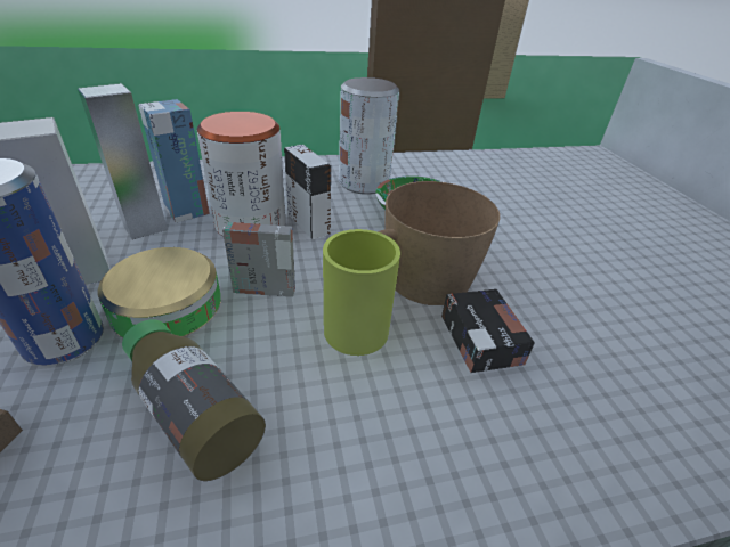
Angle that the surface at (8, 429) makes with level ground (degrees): 90°
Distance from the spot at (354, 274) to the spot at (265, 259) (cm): 10 cm
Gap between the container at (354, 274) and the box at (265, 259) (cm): 4 cm
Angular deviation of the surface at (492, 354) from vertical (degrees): 0°
